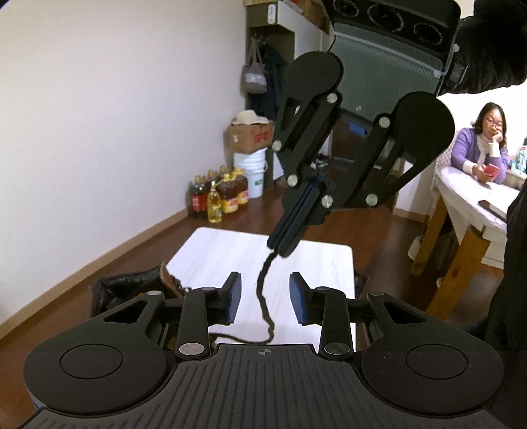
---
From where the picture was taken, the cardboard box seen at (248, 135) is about 206 centimeters away.
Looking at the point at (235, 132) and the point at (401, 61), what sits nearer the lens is the point at (401, 61).
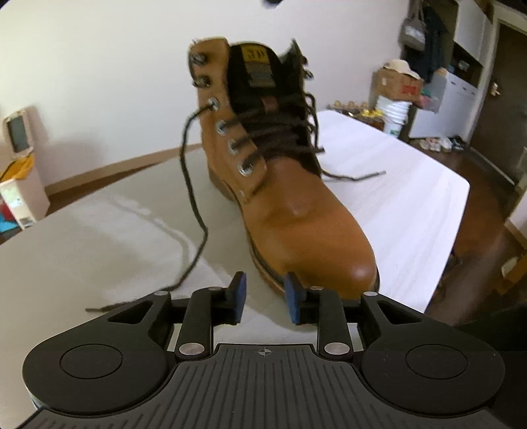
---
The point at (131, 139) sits 134 centimeters from the camera.
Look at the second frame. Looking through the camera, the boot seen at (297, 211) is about 19 centimeters away.
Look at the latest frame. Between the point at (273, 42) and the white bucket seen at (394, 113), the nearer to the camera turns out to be the point at (273, 42).
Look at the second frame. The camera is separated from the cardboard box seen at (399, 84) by 159 centimeters.
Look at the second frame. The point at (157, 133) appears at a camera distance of 140 centimeters.
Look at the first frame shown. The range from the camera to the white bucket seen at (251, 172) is 227 centimeters.
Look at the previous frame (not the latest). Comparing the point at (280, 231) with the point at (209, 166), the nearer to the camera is the point at (280, 231).
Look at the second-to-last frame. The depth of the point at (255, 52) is 206 centimeters.
